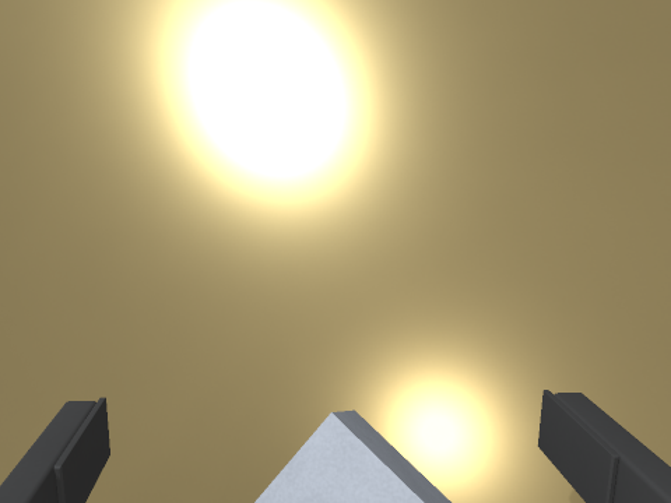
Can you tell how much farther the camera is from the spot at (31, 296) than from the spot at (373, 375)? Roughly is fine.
3 centimeters.
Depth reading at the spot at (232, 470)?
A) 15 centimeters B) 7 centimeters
A
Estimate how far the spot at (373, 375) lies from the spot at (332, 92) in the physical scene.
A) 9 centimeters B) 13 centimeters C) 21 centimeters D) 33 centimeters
A
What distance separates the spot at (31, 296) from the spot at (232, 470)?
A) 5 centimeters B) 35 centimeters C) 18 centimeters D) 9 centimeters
D
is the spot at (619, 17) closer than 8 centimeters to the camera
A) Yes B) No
B
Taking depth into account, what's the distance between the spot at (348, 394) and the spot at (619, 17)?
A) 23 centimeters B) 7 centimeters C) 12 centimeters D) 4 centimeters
C
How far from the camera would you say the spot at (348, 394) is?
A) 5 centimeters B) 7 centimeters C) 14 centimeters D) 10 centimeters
C
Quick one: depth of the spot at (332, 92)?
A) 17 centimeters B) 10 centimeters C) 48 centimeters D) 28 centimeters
A
